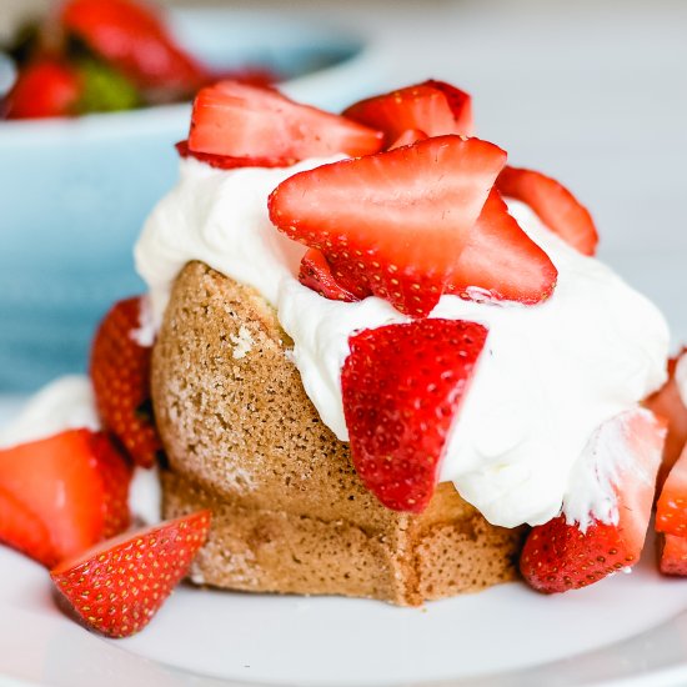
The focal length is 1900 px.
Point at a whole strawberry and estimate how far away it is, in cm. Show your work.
Location: (125, 382)
Endpoints: (115, 304), (138, 464)
Apparent size = √((138 − 115)² + (464 − 304)²) = 162 px
Physical size ≈ 3.1 cm
Depth = focal length × physical size ÷ apparent size = 1900 × 3.1 ÷ 162 = 36.4 cm
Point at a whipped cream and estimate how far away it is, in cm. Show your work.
Location: (514, 369)
Endpoints: (150, 219), (615, 414)
Apparent size = √((615 − 150)² + (414 − 219)²) = 504 px
Physical size ≈ 8.5 cm
Depth = focal length × physical size ÷ apparent size = 1900 × 8.5 ÷ 504 = 32.0 cm
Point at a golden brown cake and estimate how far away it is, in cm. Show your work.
Location: (290, 470)
Endpoints: (158, 342), (440, 597)
Apparent size = √((440 − 158)² + (597 − 342)²) = 380 px
Physical size ≈ 6.7 cm
Depth = focal length × physical size ÷ apparent size = 1900 × 6.7 ÷ 380 = 33.5 cm
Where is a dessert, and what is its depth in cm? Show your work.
Location: (305, 349)
Endpoints: (181, 184), (635, 555)
Apparent size = √((635 − 181)² + (555 − 184)²) = 586 px
Physical size ≈ 10.0 cm
Depth = focal length × physical size ÷ apparent size = 1900 × 10.0 ÷ 586 = 32.4 cm
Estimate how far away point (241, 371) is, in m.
0.327
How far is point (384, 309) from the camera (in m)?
0.312
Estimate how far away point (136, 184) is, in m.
0.459
